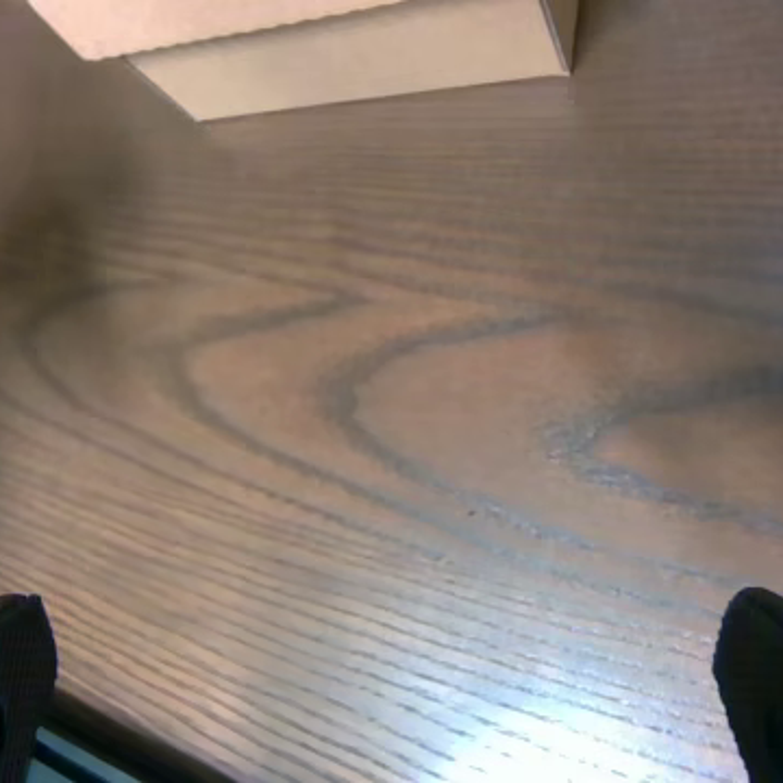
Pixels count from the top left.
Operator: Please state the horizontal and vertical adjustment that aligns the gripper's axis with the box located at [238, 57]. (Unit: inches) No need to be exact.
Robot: In the gripper frame, pointing the fingers straight at the box located at [238, 57] calls for a shift of 2 in to the left and 3 in up.
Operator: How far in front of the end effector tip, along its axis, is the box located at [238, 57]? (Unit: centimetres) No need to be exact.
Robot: The fingertips would draw level with the box located at [238, 57] after a forward move of 25 cm.
